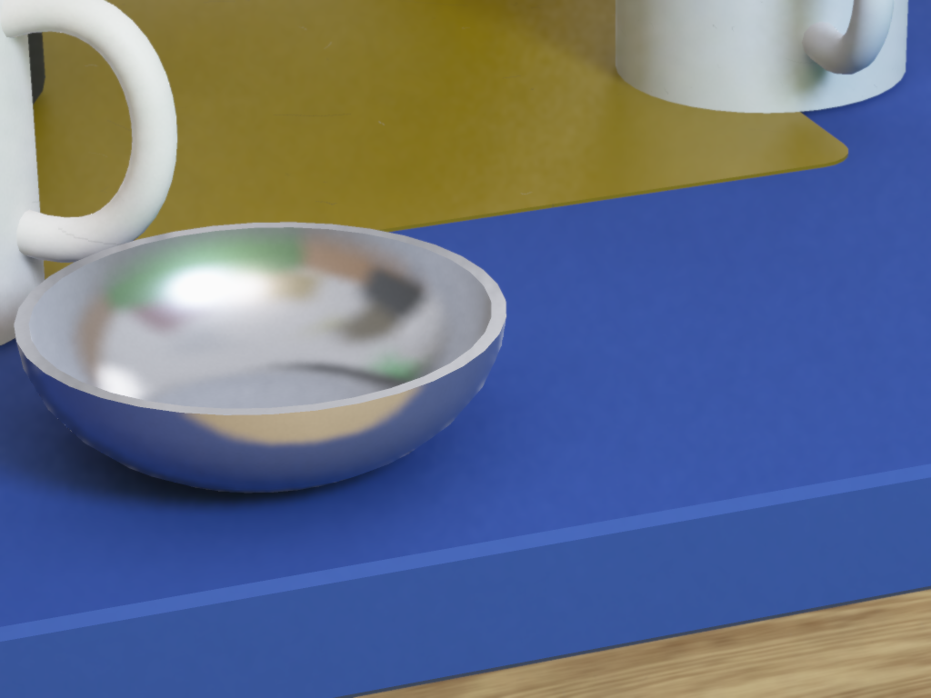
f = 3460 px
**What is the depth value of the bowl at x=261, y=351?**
0.745 meters.

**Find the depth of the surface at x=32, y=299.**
0.714 meters.

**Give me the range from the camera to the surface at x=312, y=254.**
0.750 meters.

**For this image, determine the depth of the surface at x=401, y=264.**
0.742 meters.

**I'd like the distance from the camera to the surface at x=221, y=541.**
0.677 meters.

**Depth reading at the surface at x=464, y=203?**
0.840 meters.

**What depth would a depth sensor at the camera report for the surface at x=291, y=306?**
0.749 meters.

